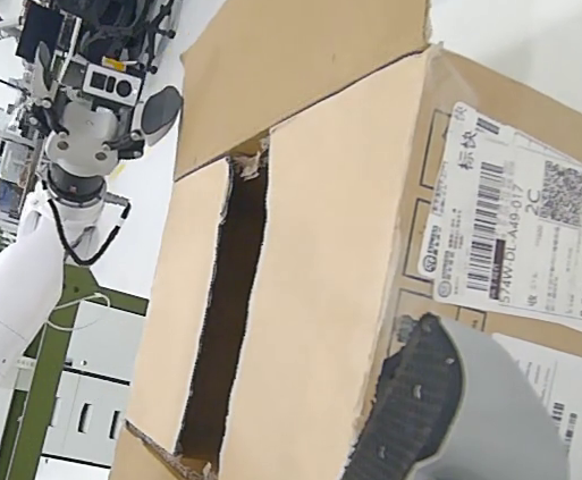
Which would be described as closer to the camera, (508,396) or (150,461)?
(508,396)

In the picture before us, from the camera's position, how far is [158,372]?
0.428m

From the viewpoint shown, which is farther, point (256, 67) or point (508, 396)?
point (256, 67)

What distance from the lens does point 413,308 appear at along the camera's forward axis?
240 millimetres

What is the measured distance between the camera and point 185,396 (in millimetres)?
373

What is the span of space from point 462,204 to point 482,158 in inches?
0.93

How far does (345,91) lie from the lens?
29.6 cm

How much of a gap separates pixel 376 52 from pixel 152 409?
0.985 feet

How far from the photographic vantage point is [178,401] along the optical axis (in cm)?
38.1

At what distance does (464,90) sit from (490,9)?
25.3 centimetres

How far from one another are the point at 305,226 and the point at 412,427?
0.706 feet

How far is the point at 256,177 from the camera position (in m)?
0.412

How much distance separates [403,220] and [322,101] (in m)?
0.099

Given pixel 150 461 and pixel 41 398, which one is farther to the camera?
pixel 41 398

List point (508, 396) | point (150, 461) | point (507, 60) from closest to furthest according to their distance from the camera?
1. point (508, 396)
2. point (150, 461)
3. point (507, 60)

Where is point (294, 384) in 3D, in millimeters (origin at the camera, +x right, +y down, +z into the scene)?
(1, 71, 274)

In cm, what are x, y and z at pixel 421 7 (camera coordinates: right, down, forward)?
(5.2, -9.8, 26.3)

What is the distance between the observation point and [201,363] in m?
0.395

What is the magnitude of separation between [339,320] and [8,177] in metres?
5.996

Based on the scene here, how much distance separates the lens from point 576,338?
0.290 m

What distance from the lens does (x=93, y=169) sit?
53.2 cm

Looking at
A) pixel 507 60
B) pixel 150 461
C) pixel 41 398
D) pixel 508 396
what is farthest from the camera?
pixel 41 398

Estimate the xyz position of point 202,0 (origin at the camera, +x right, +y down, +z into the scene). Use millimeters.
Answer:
(-564, -1480, 3500)
